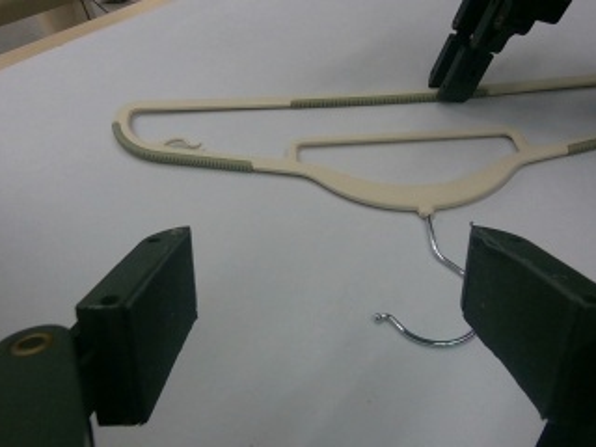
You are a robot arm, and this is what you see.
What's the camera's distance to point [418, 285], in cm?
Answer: 20.1 cm, roughly.
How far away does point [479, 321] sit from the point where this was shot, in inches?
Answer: I'd say 3.8 in.
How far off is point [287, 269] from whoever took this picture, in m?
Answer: Estimated at 0.213 m.
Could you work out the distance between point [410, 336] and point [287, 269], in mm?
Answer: It comes to 70 mm.
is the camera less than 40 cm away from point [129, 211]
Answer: yes
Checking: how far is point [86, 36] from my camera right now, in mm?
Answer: The camera is 417 mm from point [86, 36].
